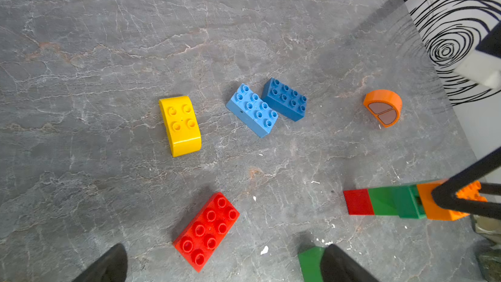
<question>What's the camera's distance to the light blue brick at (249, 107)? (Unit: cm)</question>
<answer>approx. 26 centimetres</answer>
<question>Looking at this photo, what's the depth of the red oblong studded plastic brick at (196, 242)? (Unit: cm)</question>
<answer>approx. 19 centimetres</answer>
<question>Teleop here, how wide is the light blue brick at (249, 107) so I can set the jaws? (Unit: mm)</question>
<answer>approx. 36 millimetres</answer>
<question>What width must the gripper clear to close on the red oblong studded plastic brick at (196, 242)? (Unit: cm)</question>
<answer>approx. 3 centimetres</answer>
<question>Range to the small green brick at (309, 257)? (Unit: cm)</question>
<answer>approx. 23 centimetres</answer>
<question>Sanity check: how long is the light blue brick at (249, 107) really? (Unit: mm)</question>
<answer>approx. 63 millimetres</answer>
